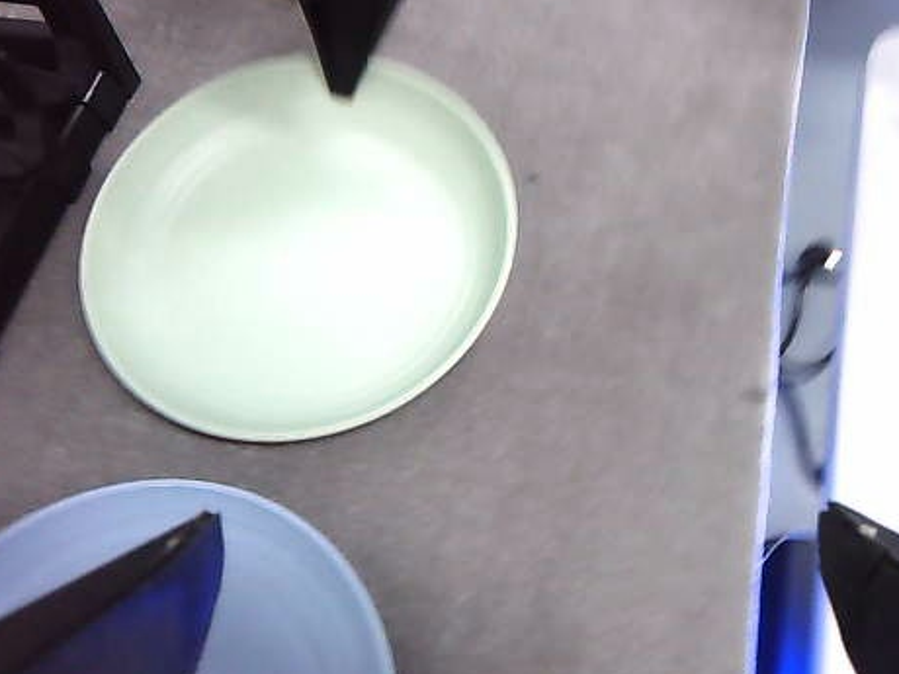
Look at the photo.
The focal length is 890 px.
width of the green plate in scene ... 20.8 cm
the green plate depth value ... 44.2 cm
